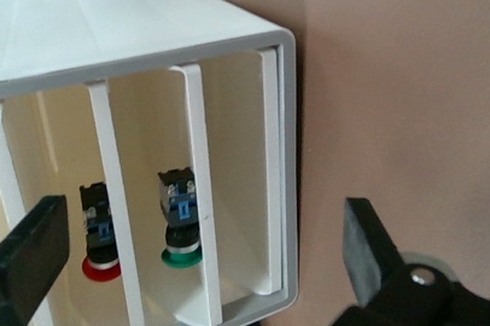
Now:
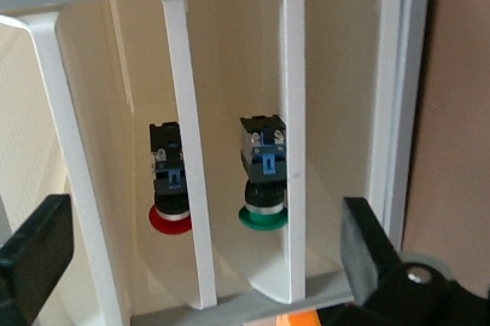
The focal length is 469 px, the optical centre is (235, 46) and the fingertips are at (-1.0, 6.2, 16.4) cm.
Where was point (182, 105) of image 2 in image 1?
[108, 168]
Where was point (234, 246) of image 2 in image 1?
[159, 286]
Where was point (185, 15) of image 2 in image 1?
[107, 96]
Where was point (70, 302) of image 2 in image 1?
out of view
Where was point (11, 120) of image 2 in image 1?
out of view
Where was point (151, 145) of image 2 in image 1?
[82, 204]
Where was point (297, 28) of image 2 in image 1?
[198, 101]
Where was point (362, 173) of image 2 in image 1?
[261, 207]
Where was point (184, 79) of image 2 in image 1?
[108, 147]
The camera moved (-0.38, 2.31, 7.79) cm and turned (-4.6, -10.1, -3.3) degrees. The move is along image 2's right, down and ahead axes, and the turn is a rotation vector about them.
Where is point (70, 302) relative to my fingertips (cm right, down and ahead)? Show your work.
Match in image 1: out of view, so can't triangulate
Estimated depth ≈ 33.2 cm
Right of the camera ≈ -11.8 cm
Down from the camera ≈ 18.3 cm
Offset = (right, down, depth) - fingertips = (-11.8, 18.3, 33.2) - (-1.0, 6.2, 16.4) = (-10.8, 12.1, 16.8) cm
Is that point where the fingertips would close? no
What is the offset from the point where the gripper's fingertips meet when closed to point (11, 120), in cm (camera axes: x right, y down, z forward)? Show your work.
Match in image 1: out of view, so can't triangulate
Estimated depth ≈ 33.8 cm
Right of the camera ≈ -16.3 cm
Down from the camera ≈ 5.4 cm
Offset = (right, down, depth) - fingertips = (-16.3, 5.4, 33.8) - (-1.0, 6.2, 16.4) = (-15.3, -0.8, 17.4) cm
Is that point where the fingertips would close? no
